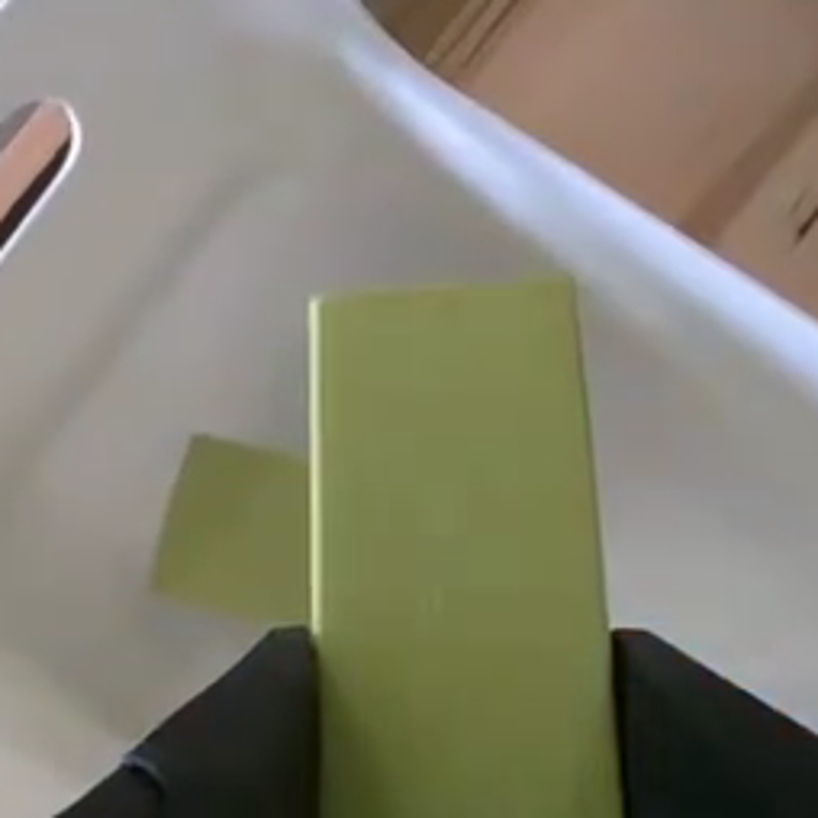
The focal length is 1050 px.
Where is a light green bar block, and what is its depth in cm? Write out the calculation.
Location: (462, 597)
Endpoints: (313, 582), (600, 572)
Size in the image = √((600 − 313)² + (582 − 572)²) = 287 px
Real size ≈ 2.7 cm
Distance = focal length × real size / size in the image = 1050 × 2.7 / 287 = 9.9 cm
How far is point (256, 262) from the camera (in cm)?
21.9
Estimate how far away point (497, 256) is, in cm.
20.6
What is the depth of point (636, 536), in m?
0.198
